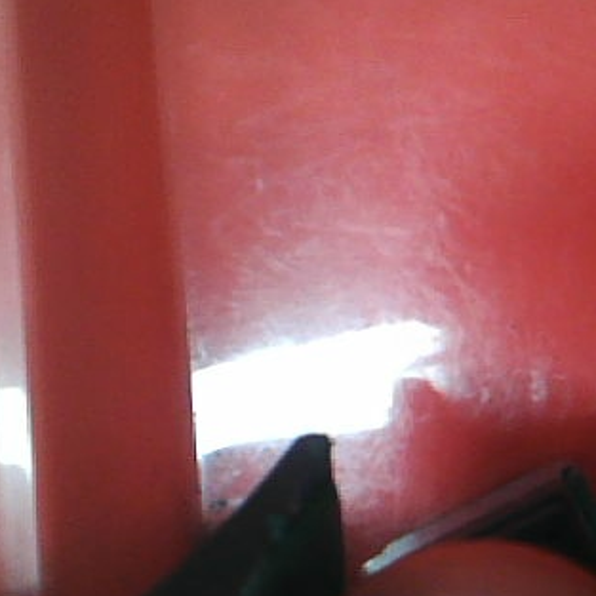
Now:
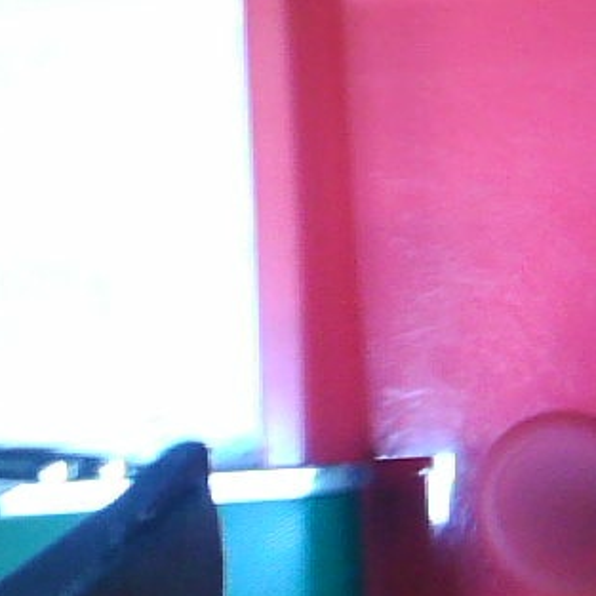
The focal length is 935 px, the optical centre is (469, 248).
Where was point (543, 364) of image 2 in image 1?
[491, 365]
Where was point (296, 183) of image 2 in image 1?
[13, 67]
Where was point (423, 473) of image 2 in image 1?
hidden
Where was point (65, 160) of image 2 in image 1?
out of view
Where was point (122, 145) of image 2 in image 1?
out of view
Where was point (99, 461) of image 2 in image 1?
out of view
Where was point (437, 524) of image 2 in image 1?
out of view
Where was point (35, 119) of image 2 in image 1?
out of view
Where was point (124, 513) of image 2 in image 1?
on the gripper
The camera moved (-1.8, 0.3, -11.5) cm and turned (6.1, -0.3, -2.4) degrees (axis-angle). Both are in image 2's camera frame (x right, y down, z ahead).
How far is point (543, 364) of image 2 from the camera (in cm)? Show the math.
Same point in image 1: (491, 365)
Lens distortion: small
With the camera's turn undone = (491, 365) rotated by (-6.1, 0.3, 2.4) degrees = (489, 469)
Disparity in y = 469 - 364 = 105 px
Pixels from centre = 469 - 248 = 221 px
Depth = (focal length * move down - pixels from centre * move ahead) / disparity = (935 * 0.3 - 221 * (-11.5)) / 105 = (280.5 - (-2541.5)) / 105 = 2822 / 105 = 26.9 cm
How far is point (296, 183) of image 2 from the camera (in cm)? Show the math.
Same point in image 1: (13, 67)
Lens distortion: small
With the camera's turn undone = (13, 67) rotated by (-6.1, 0.3, 2.4) degrees = (32, 150)
Disparity in x = 32 - 296 = -264 px
Pixels from centre = 32 - 469 = -437 px
Depth = (focal length * move right - pixels from centre * move ahead) / disparity = (935 * (-1.8) - (-437) * (-11.5)) / (-264) = (-1683 - 5025.5) / (-264) = -6708.5 / (-264) = 25.4 cm
